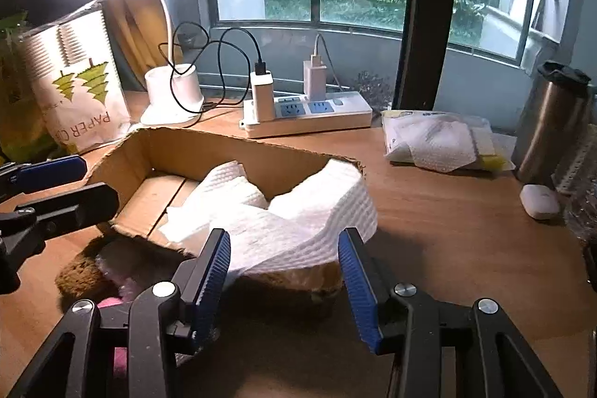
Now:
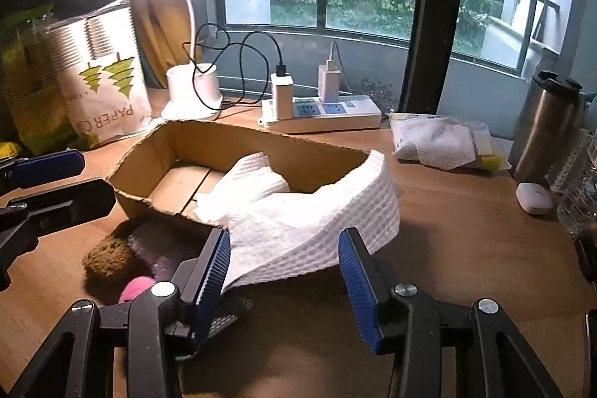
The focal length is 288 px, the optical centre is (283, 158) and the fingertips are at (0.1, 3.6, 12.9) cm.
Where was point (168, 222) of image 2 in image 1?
[133, 241]
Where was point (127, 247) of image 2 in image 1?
[95, 267]
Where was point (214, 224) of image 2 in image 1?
[179, 244]
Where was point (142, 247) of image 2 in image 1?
[108, 267]
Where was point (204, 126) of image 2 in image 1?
[176, 134]
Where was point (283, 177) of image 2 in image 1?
[258, 187]
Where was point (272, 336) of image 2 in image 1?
[247, 364]
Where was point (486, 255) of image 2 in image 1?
[487, 265]
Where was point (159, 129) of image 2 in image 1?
[130, 138]
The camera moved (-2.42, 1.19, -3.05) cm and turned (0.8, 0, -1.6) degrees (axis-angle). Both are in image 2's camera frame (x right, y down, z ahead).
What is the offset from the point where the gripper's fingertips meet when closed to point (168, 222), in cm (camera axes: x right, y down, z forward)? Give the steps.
In image 1: (133, 241)
Lens distortion: too large to triangulate
Estimated depth ≈ 24.0 cm
Right of the camera ≈ -10.3 cm
Down from the camera ≈ 5.7 cm
From the fingertips = (right, down, depth) − fingertips = (-10.3, 5.7, 24.0) − (0.1, 3.6, 12.9) = (-10.4, 2.1, 11.1) cm
If I closed now, would that point be between the fingertips? no
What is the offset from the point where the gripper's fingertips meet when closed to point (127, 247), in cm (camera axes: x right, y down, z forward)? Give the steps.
In image 1: (95, 267)
Lens distortion: too large to triangulate
Estimated depth ≈ 23.6 cm
Right of the camera ≈ -14.9 cm
Down from the camera ≈ 8.5 cm
From the fingertips = (right, down, depth) − fingertips = (-14.9, 8.5, 23.6) − (0.1, 3.6, 12.9) = (-15.0, 4.9, 10.7) cm
If I closed now, would that point be between the fingertips? no
